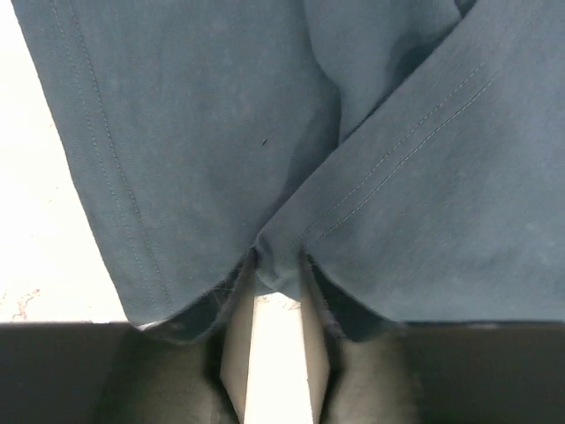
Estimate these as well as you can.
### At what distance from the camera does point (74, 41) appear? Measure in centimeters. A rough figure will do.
About 13 centimeters

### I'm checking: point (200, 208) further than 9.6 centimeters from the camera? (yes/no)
Yes

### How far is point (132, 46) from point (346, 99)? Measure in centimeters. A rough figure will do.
About 8 centimeters

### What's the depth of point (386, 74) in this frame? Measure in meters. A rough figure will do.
About 0.11 meters

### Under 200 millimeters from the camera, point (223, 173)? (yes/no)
Yes

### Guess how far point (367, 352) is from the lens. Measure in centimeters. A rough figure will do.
About 4 centimeters

